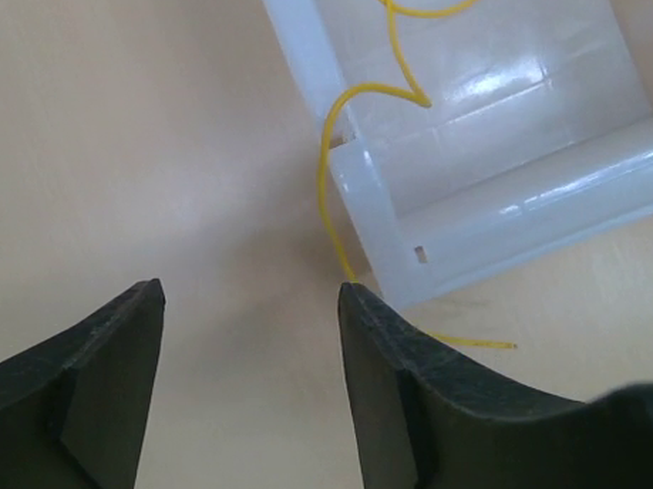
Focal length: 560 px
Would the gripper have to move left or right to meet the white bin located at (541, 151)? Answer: Right
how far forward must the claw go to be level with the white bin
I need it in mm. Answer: 65 millimeters
